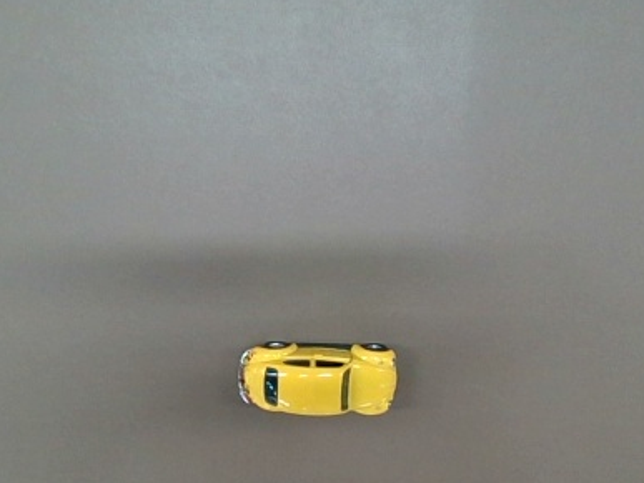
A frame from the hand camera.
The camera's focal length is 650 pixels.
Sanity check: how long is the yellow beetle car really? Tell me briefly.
Roughly 10.8 centimeters at its longest.

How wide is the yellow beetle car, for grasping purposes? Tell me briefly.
Close to 4.9 centimeters.

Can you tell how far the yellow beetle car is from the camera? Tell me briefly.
The camera is 42.2 centimeters from the yellow beetle car.

